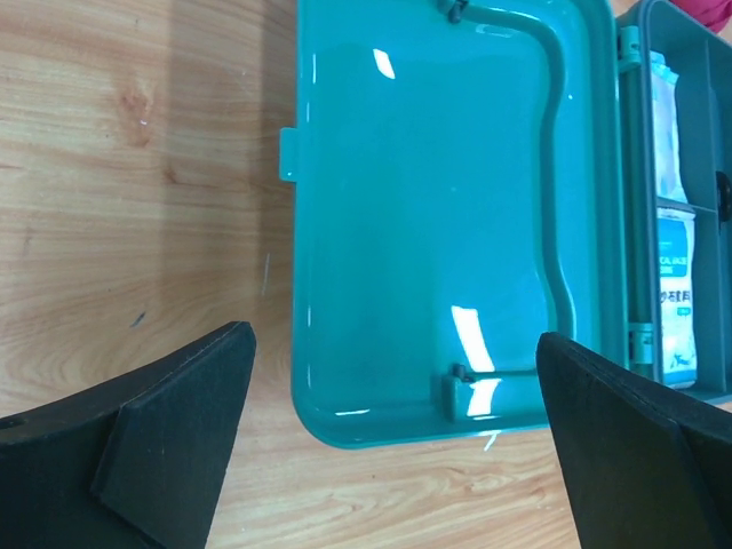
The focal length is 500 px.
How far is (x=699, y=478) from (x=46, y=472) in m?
0.09

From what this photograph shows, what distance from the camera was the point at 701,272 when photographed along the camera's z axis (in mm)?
277

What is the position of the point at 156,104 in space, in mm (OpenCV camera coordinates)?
(-100, -81, 241)

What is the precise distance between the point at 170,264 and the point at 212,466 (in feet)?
0.46

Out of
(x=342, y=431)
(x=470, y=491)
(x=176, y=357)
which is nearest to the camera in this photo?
(x=176, y=357)

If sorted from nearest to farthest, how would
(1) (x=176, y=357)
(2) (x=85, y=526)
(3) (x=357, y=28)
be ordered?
1. (2) (x=85, y=526)
2. (1) (x=176, y=357)
3. (3) (x=357, y=28)

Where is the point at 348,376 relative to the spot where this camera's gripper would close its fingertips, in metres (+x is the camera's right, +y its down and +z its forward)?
(-0.015, 0.022, 0.054)

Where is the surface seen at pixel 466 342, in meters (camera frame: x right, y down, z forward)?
(0.046, 0.031, 0.223)

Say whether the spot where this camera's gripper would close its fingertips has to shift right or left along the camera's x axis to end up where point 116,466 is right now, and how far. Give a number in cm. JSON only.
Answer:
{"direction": "left", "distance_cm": 4.8}

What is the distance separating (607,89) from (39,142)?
263mm

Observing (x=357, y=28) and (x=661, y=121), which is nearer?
(x=357, y=28)

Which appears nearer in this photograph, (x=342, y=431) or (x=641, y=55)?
(x=342, y=431)

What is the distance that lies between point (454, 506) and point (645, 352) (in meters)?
0.17

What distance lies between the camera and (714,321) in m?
0.27

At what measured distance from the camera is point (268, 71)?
27.2 cm

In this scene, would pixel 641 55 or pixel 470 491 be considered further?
pixel 470 491

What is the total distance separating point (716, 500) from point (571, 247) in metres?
0.19

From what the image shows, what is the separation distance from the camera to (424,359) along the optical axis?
0.22m

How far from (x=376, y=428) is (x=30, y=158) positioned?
183 millimetres

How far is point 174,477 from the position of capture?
10.1 centimetres

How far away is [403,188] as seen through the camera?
0.22 metres

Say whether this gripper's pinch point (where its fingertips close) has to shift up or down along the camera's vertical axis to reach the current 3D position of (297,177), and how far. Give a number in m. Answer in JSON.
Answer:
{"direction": "up", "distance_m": 0.056}

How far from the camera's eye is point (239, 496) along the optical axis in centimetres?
24.7

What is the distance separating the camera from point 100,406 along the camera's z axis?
8.7 centimetres

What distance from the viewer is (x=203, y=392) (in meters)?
0.12

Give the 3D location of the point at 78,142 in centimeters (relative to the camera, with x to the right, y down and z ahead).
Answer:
(-12.6, -5.8, 22.4)

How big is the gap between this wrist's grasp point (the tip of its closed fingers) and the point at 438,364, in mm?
76
